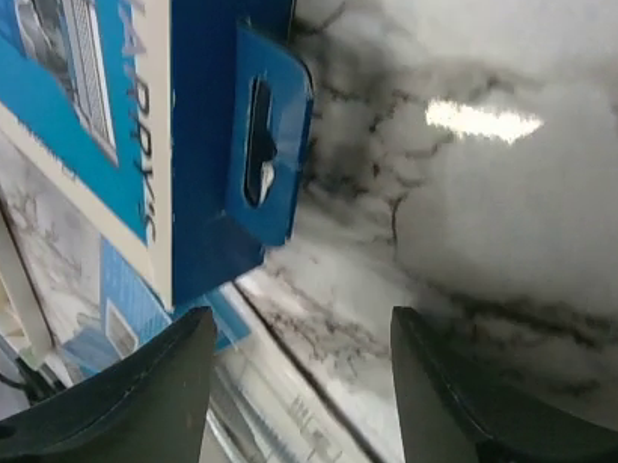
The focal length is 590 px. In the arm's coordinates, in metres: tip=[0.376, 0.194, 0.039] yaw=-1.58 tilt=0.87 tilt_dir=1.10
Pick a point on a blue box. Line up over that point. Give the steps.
Blue box: at (107, 14)
Going straight down, the gripper lands at: (359, 288)
Gap right in the picture ~ -0.045 m
Gap up in the picture ~ 0.071 m
Picture right, in the arm's axes = (cos(yaw), sin(yaw)) = (cos(-1.58), sin(-1.58)) = (-0.009, -1.000)
Picture up, in the arm's axes = (-sin(yaw), cos(yaw)) = (1.000, -0.009)
Move = gap right * picture right + gap up * picture up = -0.045 * (-0.009, -1.000) + 0.071 * (1.000, -0.009) = (0.071, 0.044) m
Goal = tip + move = (0.376, 0.194) + (0.071, 0.044) = (0.447, 0.238) m
Distance to move = sqrt(0.071**2 + 0.044**2) = 0.084 m
Already lined up (within 0.02 m)? 0.084 >= 0.02, so no
